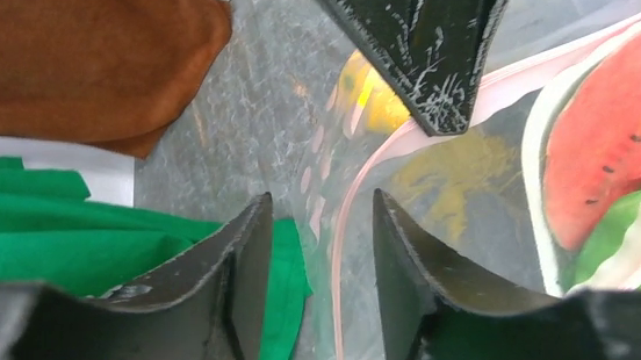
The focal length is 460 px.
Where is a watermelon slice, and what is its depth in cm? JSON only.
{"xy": [603, 142], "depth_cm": 24.0}
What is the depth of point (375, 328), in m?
0.41
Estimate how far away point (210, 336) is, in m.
0.07
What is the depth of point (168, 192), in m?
0.63
